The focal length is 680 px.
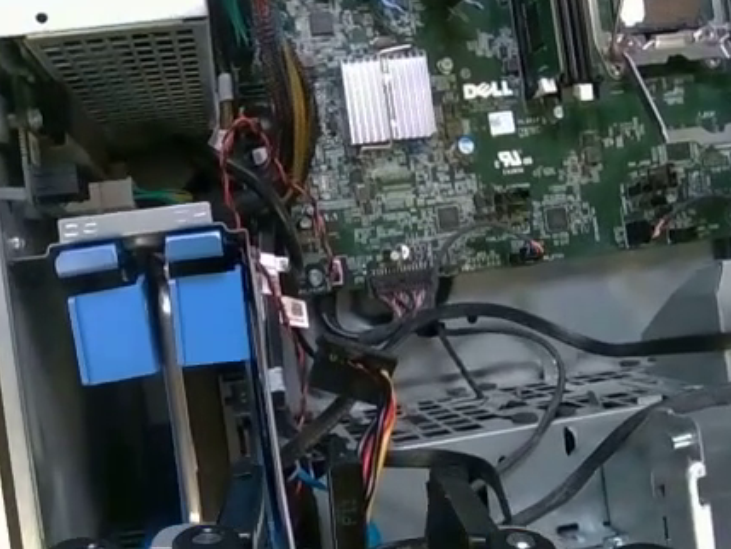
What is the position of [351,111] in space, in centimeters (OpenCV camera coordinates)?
(-0.7, -8.1, 34.0)

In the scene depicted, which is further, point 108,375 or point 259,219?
point 259,219

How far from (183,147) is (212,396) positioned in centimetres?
17.1

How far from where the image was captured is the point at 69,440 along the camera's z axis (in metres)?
0.221

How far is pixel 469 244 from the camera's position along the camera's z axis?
35.7cm

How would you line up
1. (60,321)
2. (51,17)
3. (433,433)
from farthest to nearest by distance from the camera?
(433,433), (60,321), (51,17)

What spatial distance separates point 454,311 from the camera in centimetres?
34.8

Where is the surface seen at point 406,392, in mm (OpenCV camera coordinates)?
(21, 63, 359)

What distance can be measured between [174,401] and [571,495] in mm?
158

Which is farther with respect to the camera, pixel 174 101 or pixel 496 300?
pixel 496 300

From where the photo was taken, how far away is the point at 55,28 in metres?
0.179

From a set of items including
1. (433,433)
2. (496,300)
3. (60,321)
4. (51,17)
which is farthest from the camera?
(496,300)

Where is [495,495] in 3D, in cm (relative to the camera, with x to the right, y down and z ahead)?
(5.0, 8.6, 26.7)

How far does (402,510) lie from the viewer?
0.262m

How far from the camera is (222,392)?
7.86 inches

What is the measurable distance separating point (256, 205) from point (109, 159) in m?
0.077

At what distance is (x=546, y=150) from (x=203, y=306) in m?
0.237

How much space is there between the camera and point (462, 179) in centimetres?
35.8

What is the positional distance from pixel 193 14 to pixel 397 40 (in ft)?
0.599

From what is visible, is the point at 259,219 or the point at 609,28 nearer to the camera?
the point at 259,219

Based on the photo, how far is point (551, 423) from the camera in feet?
0.904

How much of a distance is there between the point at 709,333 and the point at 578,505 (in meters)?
0.093

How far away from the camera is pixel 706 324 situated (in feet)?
0.993
